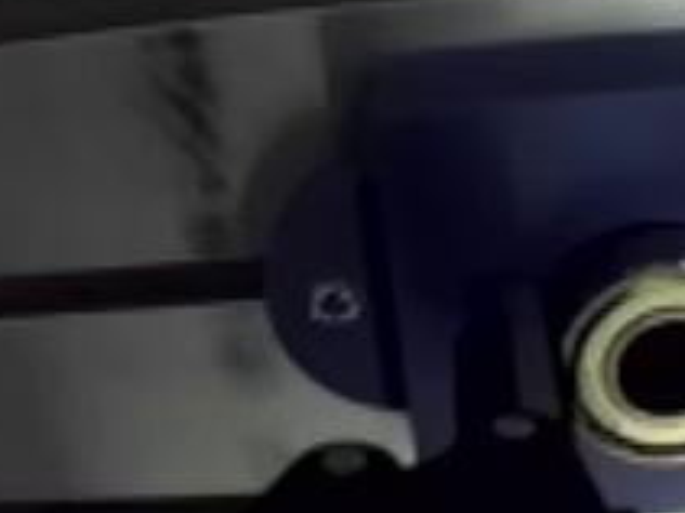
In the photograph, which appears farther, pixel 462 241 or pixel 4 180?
pixel 4 180

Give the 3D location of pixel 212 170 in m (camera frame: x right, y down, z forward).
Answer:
(-0.021, -0.014, 0.201)

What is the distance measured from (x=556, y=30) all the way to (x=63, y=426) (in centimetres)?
11.6

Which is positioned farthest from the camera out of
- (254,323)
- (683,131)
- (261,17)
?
(254,323)

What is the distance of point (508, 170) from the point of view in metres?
0.172

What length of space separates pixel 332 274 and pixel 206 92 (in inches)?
1.38

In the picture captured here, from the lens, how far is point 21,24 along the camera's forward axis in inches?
7.69

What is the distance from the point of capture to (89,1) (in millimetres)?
193

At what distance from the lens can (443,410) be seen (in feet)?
0.621

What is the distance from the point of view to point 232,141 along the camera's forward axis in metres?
0.198

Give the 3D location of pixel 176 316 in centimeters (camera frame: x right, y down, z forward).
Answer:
(-2.9, 1.0, 21.5)

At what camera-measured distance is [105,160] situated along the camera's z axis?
0.661 feet

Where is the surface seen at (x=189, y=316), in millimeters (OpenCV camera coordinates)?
(-26, 10, 215)

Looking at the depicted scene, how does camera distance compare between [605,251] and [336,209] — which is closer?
[605,251]

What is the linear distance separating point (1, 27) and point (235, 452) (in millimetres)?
87

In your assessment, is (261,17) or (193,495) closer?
(261,17)

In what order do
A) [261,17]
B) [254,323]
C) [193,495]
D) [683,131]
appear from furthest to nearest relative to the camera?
[193,495], [254,323], [261,17], [683,131]

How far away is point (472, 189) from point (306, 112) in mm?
34

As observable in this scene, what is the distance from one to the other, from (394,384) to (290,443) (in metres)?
0.033

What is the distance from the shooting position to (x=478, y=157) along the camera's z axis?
0.171 m

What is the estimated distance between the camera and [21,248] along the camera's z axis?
0.691 ft

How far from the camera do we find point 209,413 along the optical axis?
0.224 m

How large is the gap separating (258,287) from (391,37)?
0.170 feet
